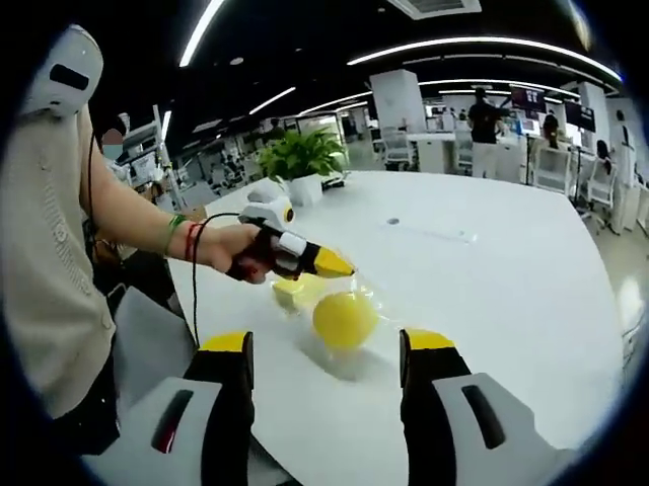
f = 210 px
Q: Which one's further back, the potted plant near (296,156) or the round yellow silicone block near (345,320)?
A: The potted plant.
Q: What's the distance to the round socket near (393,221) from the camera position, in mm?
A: 625 mm.
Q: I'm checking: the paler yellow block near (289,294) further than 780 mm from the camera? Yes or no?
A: No.
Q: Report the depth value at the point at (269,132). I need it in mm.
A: 5399 mm.
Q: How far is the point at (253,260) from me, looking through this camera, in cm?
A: 29.0 cm.
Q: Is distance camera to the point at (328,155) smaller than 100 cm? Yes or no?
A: Yes.
